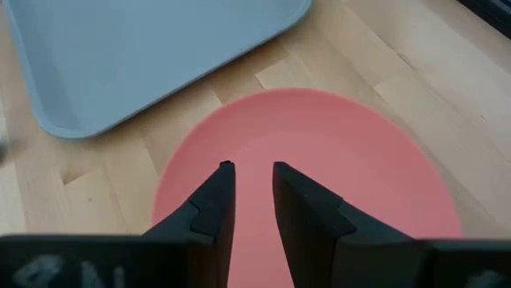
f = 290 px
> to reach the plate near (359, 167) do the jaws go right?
Yes
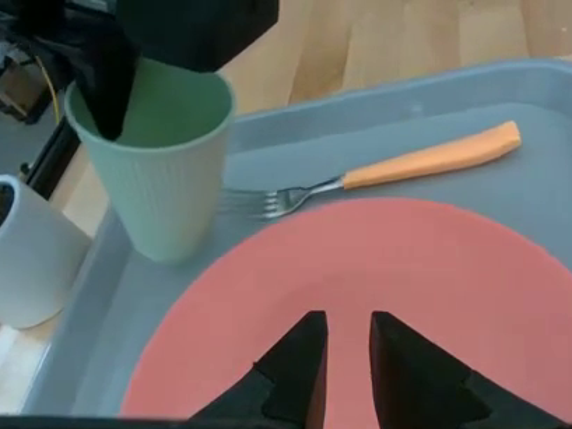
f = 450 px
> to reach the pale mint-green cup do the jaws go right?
No
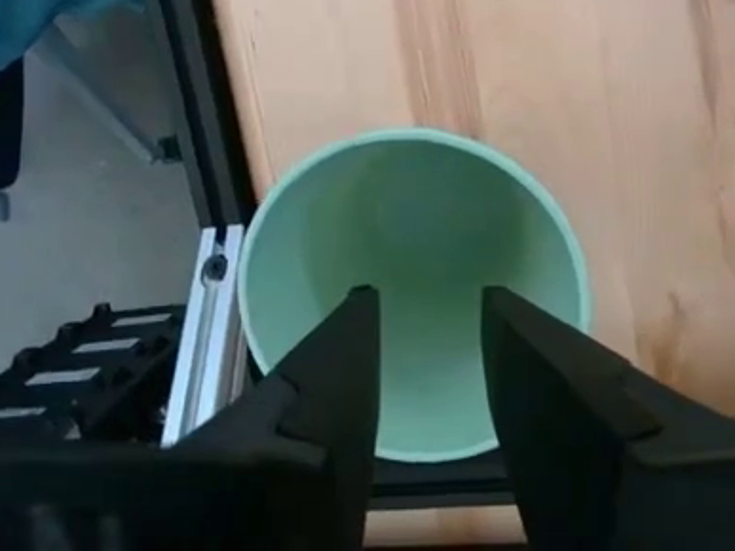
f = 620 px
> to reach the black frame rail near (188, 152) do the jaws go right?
No
